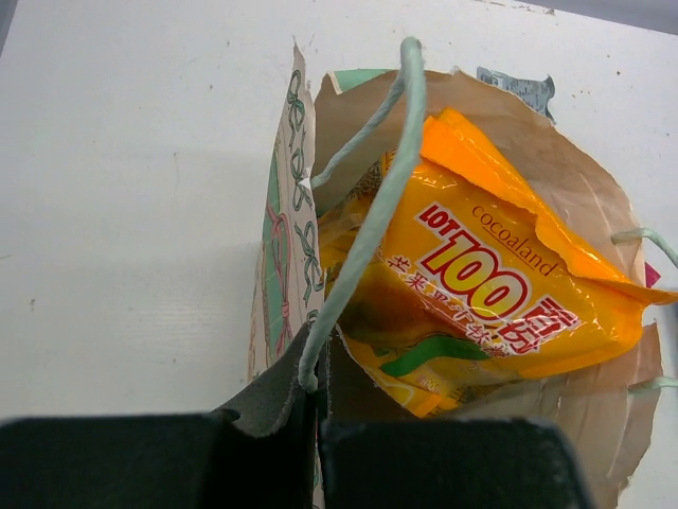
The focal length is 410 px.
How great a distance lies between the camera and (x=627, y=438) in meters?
0.169

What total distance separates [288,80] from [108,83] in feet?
0.615

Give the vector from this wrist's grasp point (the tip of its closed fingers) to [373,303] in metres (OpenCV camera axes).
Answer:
(0.020, -0.005, 0.026)

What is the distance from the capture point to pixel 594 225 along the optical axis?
0.189m

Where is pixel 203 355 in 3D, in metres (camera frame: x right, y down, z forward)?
(-0.127, 0.087, 0.367)

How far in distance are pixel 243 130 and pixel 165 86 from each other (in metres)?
0.094

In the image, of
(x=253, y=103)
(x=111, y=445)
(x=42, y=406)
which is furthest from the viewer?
(x=253, y=103)

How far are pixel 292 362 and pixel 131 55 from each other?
0.462 m

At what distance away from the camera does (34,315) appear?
1.143 ft

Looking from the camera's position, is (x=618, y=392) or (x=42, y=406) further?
(x=42, y=406)

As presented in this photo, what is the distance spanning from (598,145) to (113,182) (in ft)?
1.902

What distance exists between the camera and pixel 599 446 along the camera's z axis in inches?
6.75

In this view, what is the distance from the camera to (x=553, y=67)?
0.565 m

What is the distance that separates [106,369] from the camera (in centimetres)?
34.8

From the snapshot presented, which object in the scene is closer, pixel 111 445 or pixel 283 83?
pixel 111 445

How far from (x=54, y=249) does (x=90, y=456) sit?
41.2 cm

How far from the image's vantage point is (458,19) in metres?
0.552

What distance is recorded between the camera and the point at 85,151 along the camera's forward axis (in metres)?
0.397

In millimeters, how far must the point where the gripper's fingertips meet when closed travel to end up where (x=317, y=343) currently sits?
39

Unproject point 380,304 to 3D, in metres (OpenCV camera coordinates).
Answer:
(0.015, 0.020, 0.173)

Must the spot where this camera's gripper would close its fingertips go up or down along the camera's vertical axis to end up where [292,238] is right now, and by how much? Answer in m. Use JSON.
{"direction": "up", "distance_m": 0.031}

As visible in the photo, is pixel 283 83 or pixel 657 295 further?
pixel 283 83

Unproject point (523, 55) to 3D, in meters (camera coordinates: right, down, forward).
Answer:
(0.243, -0.276, 0.558)

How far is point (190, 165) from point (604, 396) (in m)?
0.390

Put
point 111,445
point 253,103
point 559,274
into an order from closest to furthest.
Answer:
1. point 111,445
2. point 559,274
3. point 253,103

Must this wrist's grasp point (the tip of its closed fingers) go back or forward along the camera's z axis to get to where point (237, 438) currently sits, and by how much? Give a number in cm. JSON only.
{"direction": "back", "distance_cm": 10.7}

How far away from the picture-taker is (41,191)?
378mm
